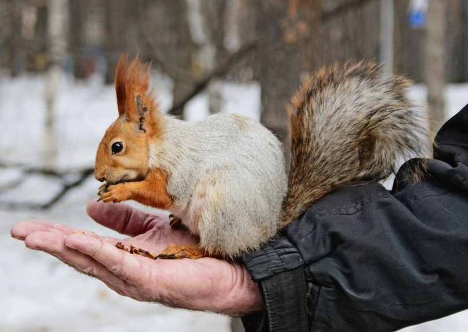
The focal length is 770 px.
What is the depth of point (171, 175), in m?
0.566
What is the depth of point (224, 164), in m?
0.550
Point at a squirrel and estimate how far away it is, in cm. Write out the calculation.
Pixel: (252, 159)
Edge pixels: (99, 180), (428, 125)
Apparent size = √((428 - 99)² + (180 - 125)²) = 334 px
Physical size ≈ 24.0 cm
Depth = focal length × physical size / apparent size = 770 × 24.0 / 334 = 55.3 cm
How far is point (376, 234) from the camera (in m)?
0.509
